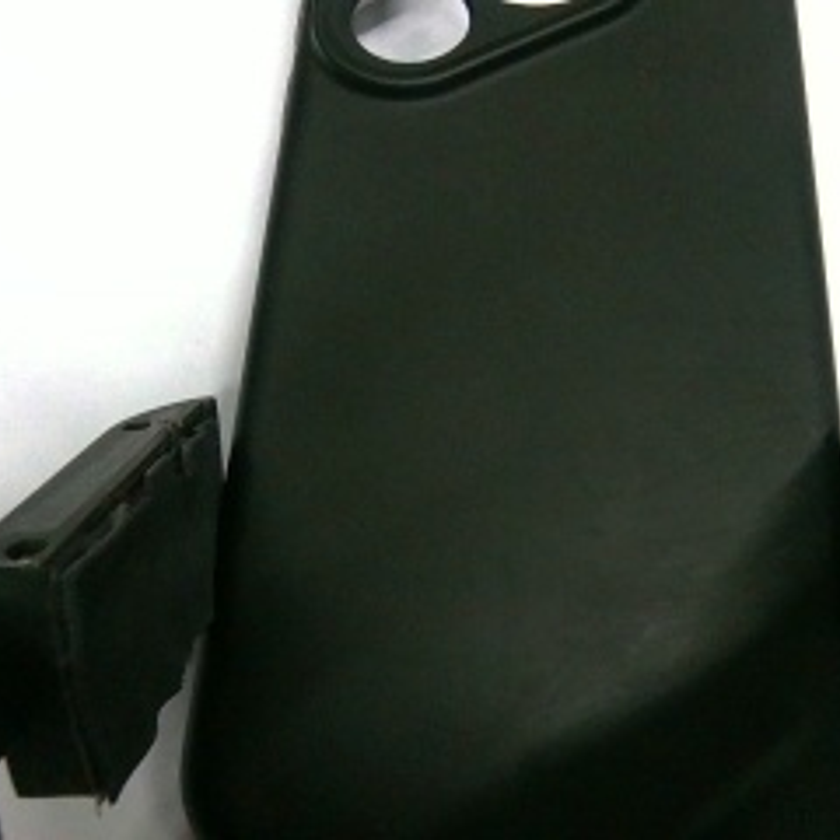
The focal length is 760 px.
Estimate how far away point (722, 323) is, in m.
0.09
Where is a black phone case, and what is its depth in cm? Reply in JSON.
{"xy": [537, 652], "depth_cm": 8.5}
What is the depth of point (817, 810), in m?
0.08
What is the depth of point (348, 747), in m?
0.08
